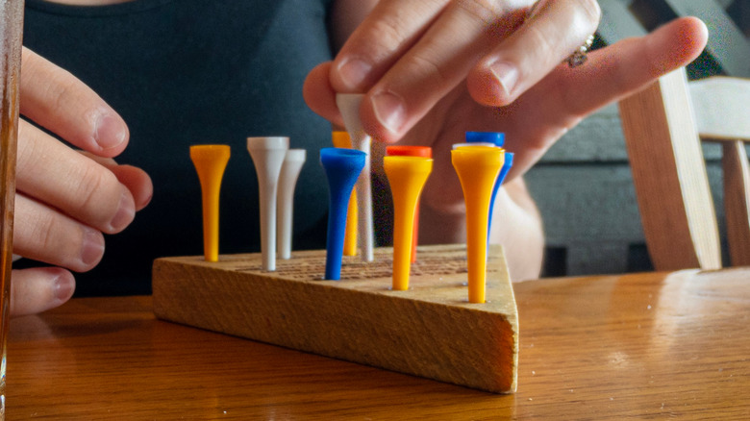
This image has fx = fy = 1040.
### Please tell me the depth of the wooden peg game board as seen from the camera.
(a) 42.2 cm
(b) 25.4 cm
(b) 25.4 cm

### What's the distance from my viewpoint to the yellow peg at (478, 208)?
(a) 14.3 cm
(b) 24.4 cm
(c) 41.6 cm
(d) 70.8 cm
(b) 24.4 cm

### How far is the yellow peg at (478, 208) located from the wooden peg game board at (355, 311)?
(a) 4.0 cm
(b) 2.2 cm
(a) 4.0 cm

